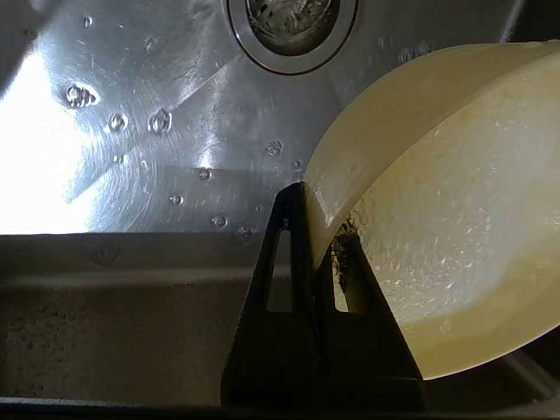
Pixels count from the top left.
Estimate the real-world distance between the point at (62, 88) and the point at (52, 263). Reply in plain English.
Close to 15.3 centimetres.
farther from camera: the point at (473, 314) or the point at (247, 129)? Reply in plain English.
The point at (247, 129) is further away.
What's the spatial distance between the point at (247, 129) and the point at (148, 94)? Reply in plain English.
About 9.3 centimetres, straight-line.
Depth to the point at (62, 88), please. Reply in plain English.
It's about 28.4 centimetres away.
From the camera's point of view, is the point at (200, 332) or the point at (24, 393) farther away? Reply in plain English.
That would be the point at (200, 332).
From the viewpoint of this shot, is the point at (148, 94) under 75 centimetres away?
Yes.
